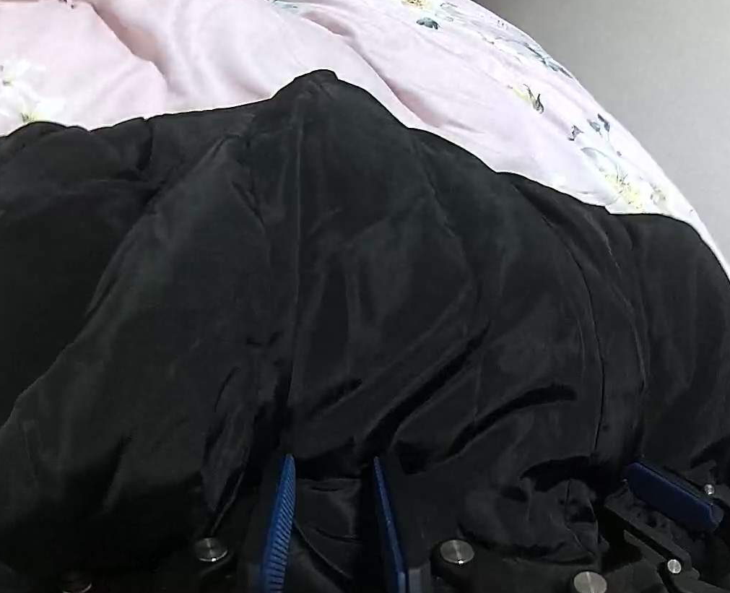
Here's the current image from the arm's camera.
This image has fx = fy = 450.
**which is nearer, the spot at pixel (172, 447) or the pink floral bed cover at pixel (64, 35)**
The spot at pixel (172, 447).

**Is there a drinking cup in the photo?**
No, there isn't one

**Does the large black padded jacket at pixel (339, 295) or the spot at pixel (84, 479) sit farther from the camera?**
The large black padded jacket at pixel (339, 295).

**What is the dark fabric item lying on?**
It is lying on a pale pink cover with a flower pattern.

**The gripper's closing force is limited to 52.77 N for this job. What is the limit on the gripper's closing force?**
52.77 N

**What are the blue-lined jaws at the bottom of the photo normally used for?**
Gripping and holding things

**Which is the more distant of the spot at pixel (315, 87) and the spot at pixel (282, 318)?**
The spot at pixel (315, 87).

